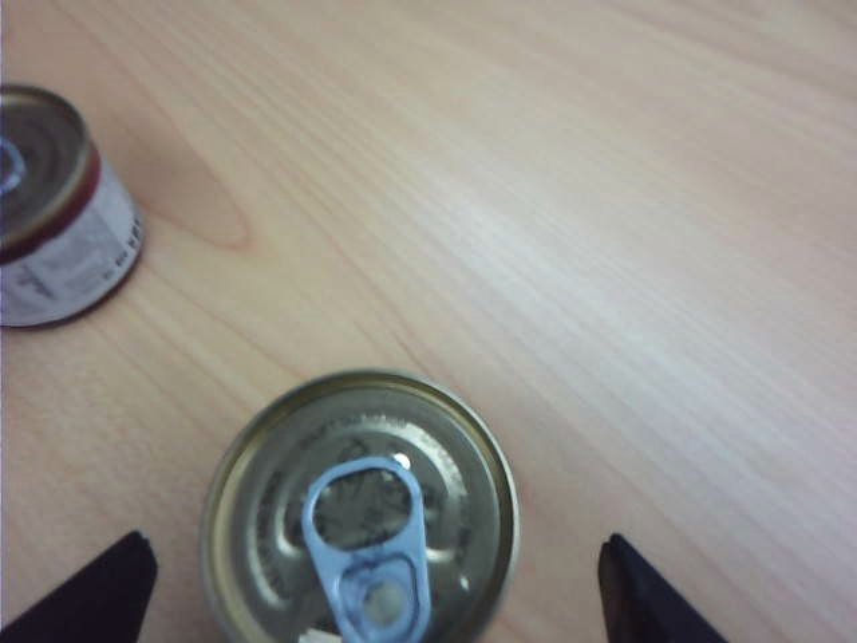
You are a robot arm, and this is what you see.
> How far into the scene is the can at (x=70, y=217), counting from the camera?
A: 62.2 centimetres B: 127.6 centimetres C: 30.3 centimetres D: 14.8 centimetres
D
> how much to nudge the hand left or right for the can at (x=70, y=217)
A: left: 8.1 centimetres B: right: 8.1 centimetres
A
> In the image seen by the wrist camera, must the arm shift upward or downward to aim at the can at (x=70, y=217)?
A: up B: down
A
